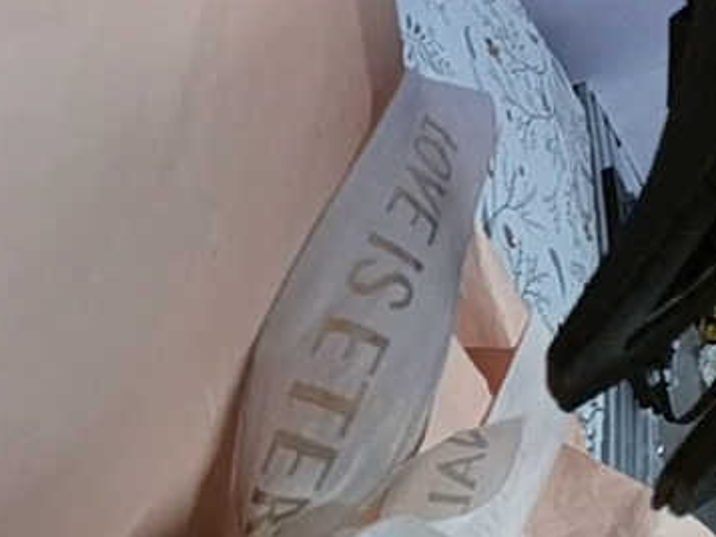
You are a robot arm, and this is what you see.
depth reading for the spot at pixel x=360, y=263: 96 millimeters
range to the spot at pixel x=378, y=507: 89 millimeters
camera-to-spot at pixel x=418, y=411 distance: 88 millimeters
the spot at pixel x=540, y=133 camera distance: 408 millimeters
